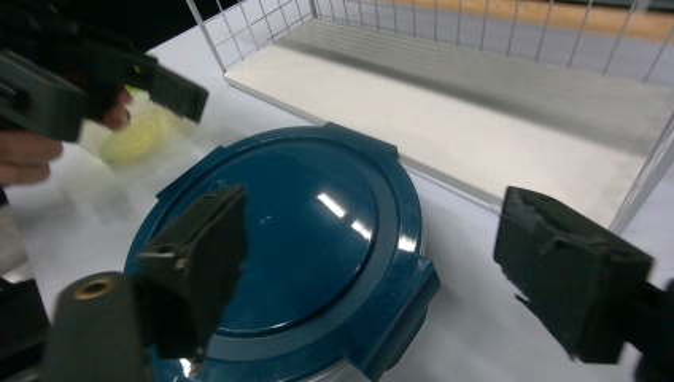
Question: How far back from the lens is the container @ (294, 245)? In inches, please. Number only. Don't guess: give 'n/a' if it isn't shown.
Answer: 6.2

